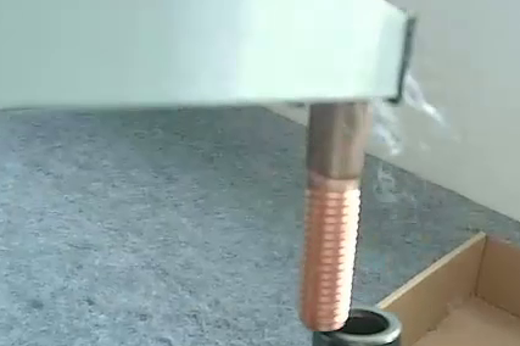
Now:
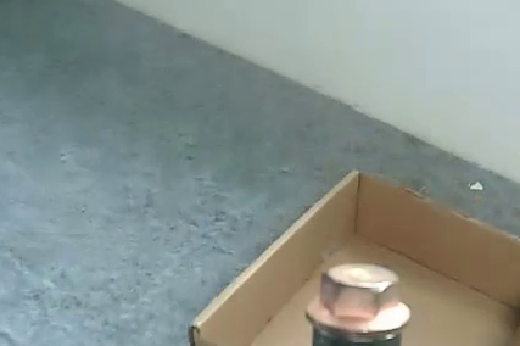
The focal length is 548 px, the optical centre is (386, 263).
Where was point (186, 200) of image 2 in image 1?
hidden
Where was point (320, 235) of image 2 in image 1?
[448, 286]
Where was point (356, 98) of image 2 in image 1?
[471, 190]
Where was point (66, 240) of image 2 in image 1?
[221, 276]
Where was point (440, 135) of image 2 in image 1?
out of view
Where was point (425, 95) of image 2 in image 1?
out of view
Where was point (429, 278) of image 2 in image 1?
out of view
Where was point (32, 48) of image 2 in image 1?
[199, 137]
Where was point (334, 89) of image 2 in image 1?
[451, 182]
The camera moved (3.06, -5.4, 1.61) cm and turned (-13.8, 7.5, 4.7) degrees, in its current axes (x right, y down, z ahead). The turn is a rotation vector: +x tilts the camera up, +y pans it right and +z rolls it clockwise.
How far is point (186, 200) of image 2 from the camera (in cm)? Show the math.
In image 1: hidden, so can't triangulate
Depth by eye ≈ 37.9 cm
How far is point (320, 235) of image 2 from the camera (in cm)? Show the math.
In image 1: (448, 286)
Lens distortion: small
Without the rotation = (448, 286) rotated by (13.8, -7.5, -4.7) degrees = (372, 150)
Disparity in y = 150 − 235 = -85 px
Pixels from centre = 150 − 263 = -113 px
Depth = (focal length × move down − pixels from centre × move ahead) ÷ disparity = (548 × (-5.4) − (-113) × 1.61) ÷ (-85) = (-2959.2 − (-181.93)) ÷ (-85) = -2777.27 ÷ (-85) = 32.7 cm
